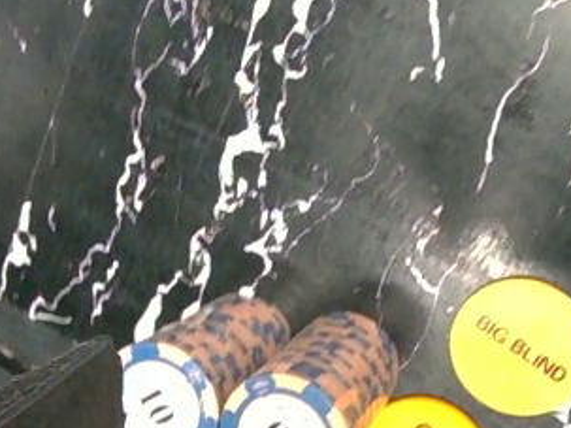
(1) Does pixel (279, 234) lie beyond 22 inches of the camera? Yes or no?
Solution: no
(2) How far is pixel (270, 108) from where the picture was taken in inches? Digits only.
Solution: 11.6
(3) Looking at this photo, is pixel (115, 63) or pixel (464, 136) farther from where the picture was taken?
Solution: pixel (115, 63)
(4) What's the z-distance of pixel (176, 125) from the camera in inches? Digits only.
Solution: 12.1
(5) Camera-to-pixel (385, 204) range in inches? Digits only.
Solution: 11.1
(6) Give the depth of pixel (440, 225) relative to the camera. Use inches. Digits only.
Solution: 10.9
(7) Distance between pixel (176, 125) and pixel (115, 63) please
Use inches. Digits only.
Solution: 1.3
